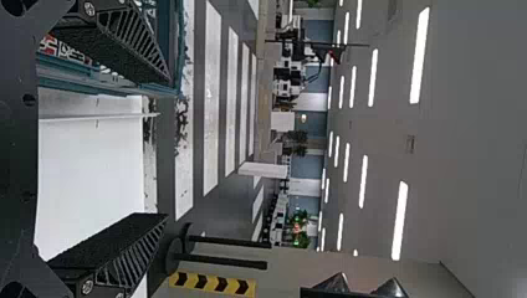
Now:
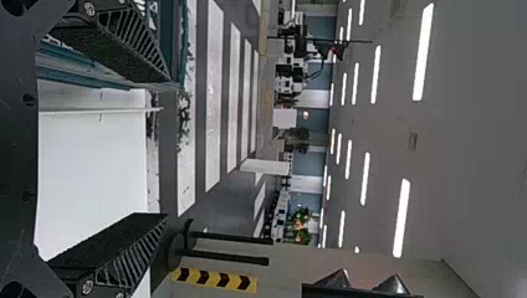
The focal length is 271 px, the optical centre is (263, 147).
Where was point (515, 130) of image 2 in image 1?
[510, 133]
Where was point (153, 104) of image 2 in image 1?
[150, 109]
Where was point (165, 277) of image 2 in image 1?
[163, 282]
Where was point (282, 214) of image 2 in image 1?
[281, 217]
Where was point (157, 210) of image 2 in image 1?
[155, 212]
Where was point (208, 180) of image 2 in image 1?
[206, 184]
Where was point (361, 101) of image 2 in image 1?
[358, 104]
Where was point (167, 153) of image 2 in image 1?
[164, 157]
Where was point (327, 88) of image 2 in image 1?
[325, 91]
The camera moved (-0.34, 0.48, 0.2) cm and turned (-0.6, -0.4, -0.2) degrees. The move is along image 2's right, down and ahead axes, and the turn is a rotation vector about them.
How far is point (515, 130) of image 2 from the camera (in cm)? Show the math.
Match in image 1: (510, 133)
Lens distortion: small
With the camera's turn undone = (510, 133) rotated by (0.6, 0.4, 0.2) degrees = (514, 131)
Parallax in x = 514 - 515 = -1 px, too small to triangulate
Depth ≈ 202.3 cm
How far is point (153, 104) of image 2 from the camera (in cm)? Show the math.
Match in image 1: (150, 109)
Lens distortion: small
With the camera's turn undone = (150, 109) rotated by (0.6, 0.4, 0.2) degrees = (152, 106)
Parallax in y = 106 - 104 = 2 px, too small to triangulate
Depth ≈ 200.5 cm
